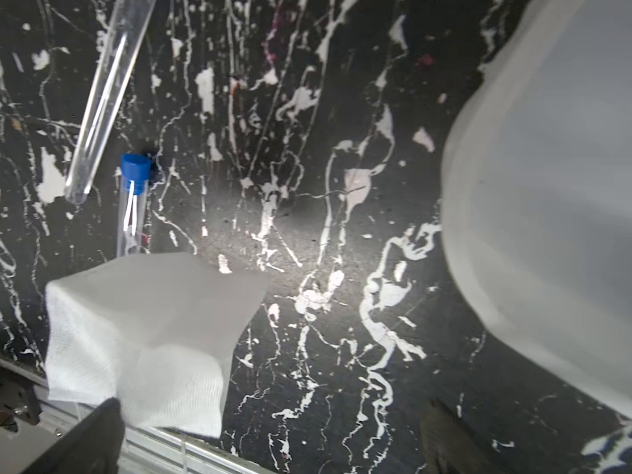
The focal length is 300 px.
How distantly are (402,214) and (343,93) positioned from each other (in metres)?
0.063

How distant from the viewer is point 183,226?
0.615 feet

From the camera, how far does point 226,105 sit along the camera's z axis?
15.6cm

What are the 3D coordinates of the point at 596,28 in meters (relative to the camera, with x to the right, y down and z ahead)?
(0.098, -0.069, 0.124)

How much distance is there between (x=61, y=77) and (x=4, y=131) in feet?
0.240

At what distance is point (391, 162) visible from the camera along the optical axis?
15.3 centimetres

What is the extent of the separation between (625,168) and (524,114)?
41 mm

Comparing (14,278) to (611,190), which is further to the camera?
(14,278)

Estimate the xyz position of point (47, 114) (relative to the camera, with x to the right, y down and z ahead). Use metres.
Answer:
(-0.177, -0.075, 0.175)

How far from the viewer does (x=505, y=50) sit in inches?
5.15

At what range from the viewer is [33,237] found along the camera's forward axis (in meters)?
0.217

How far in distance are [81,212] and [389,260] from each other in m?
0.216

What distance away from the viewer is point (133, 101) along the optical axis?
0.534 ft

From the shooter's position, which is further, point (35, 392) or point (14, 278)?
point (35, 392)

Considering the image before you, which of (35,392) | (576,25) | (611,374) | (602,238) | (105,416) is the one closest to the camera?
(105,416)

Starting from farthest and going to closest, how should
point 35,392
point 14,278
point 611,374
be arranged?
point 35,392
point 14,278
point 611,374

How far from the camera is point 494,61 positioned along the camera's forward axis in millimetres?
133

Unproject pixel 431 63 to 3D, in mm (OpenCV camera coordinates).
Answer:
(47, -68, 137)

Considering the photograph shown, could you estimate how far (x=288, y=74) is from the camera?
0.146 metres

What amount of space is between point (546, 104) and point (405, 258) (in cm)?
8.2

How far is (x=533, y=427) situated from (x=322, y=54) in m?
0.227

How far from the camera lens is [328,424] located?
0.227 m

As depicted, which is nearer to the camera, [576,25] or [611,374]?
[576,25]
